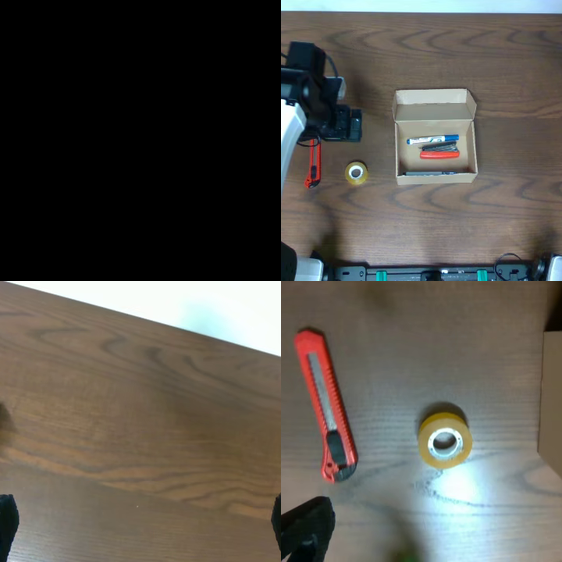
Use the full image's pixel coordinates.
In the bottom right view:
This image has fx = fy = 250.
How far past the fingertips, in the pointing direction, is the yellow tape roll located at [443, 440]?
About 16.3 centimeters.
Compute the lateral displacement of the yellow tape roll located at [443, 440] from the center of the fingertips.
0.6 centimeters left.
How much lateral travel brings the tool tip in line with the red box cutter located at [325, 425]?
11.8 centimeters left.
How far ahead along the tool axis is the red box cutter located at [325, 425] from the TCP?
About 14.6 centimeters.
